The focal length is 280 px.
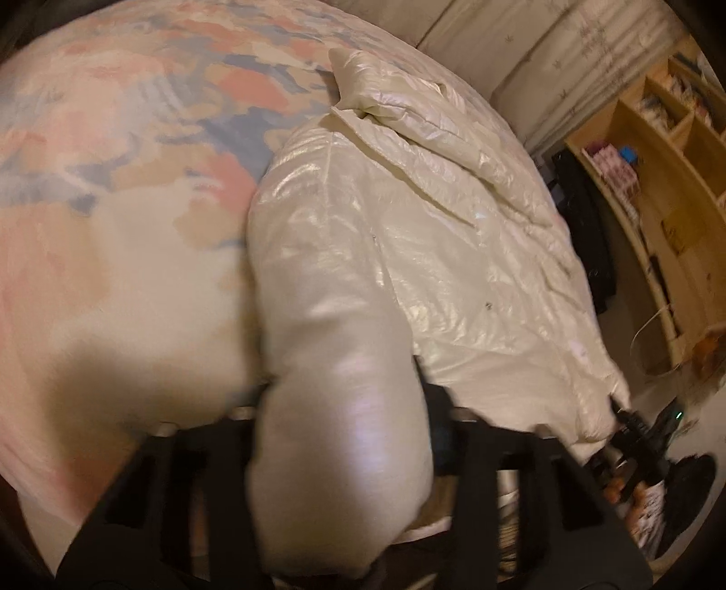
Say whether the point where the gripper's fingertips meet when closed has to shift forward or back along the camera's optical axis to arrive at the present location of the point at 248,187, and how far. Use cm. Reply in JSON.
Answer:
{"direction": "forward", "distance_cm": 5.6}

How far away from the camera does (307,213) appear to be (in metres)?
0.13

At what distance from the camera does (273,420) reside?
7.4 cm

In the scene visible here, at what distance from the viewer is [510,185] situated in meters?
0.36

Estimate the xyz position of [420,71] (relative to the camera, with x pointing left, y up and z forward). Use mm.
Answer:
(-211, 727, 725)

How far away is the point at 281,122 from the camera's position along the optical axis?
0.808 feet

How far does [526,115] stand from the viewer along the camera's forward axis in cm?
120.1

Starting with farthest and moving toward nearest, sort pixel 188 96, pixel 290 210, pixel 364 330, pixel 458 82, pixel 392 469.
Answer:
pixel 458 82 → pixel 188 96 → pixel 290 210 → pixel 364 330 → pixel 392 469

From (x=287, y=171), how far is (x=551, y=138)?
1.87m

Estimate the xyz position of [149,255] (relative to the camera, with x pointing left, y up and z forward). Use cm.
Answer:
(12.1, 1.8, 12.7)

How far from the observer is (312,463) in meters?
0.06

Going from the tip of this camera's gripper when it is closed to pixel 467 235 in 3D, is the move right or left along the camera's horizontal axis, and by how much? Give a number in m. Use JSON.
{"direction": "right", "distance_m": 0.105}

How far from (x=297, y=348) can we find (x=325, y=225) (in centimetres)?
6.1

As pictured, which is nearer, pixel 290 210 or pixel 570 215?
pixel 290 210

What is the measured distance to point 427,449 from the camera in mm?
70

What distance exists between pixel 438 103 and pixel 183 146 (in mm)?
360

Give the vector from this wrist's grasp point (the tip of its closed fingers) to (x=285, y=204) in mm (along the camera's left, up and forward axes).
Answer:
(38, 77, 8)

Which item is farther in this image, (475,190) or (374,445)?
(475,190)

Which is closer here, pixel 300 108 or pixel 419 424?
pixel 419 424

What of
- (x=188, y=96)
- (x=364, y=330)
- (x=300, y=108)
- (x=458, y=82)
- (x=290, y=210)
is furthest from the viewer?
(x=458, y=82)

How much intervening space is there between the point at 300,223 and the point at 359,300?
5.0cm

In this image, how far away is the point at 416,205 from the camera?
0.22 metres

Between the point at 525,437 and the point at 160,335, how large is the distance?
0.16 metres

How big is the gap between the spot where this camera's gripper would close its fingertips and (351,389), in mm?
56

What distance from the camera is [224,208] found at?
169 mm

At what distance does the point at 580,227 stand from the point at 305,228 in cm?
155.2

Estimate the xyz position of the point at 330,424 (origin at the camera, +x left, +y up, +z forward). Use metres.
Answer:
(0.008, -0.037, 0.067)
